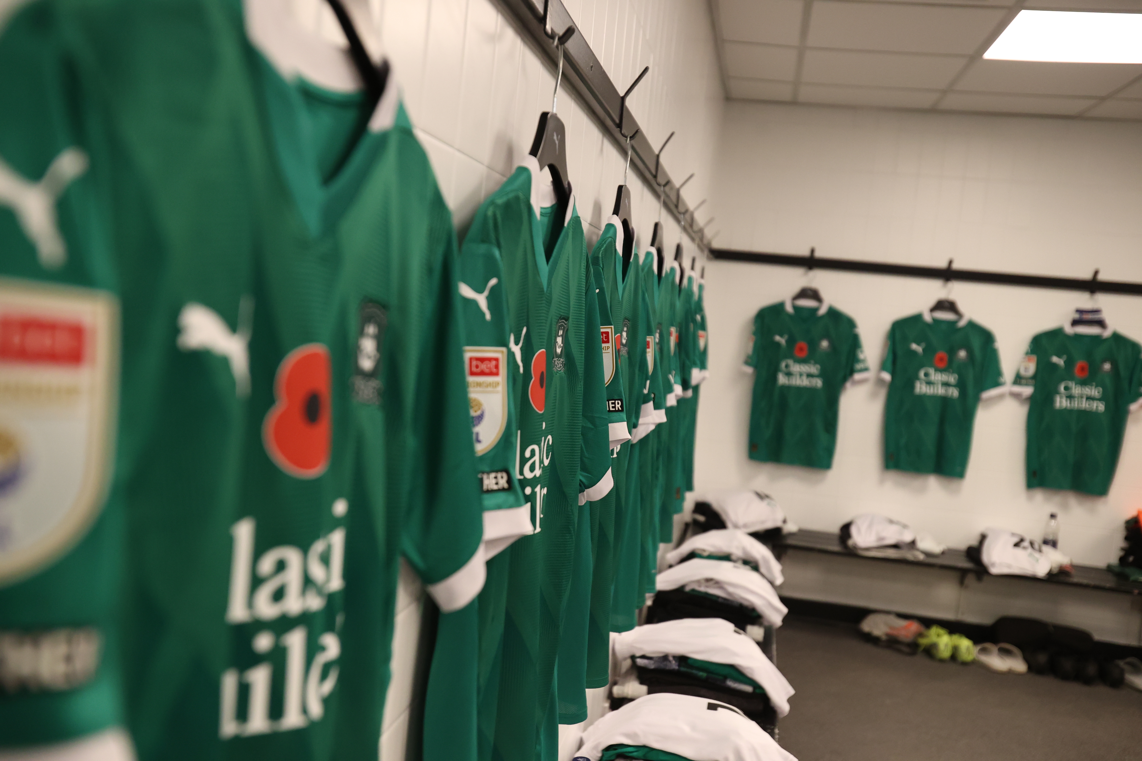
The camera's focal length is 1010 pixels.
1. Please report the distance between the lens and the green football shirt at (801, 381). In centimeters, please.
around 394.1 cm
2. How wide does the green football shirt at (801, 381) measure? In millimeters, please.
around 481 mm
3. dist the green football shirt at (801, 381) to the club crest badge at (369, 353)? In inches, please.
around 132.1 in
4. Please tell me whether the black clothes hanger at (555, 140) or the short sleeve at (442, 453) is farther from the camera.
the black clothes hanger
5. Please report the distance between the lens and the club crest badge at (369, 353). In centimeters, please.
around 75.4 cm
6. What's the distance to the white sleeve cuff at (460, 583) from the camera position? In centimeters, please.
around 87.6 cm
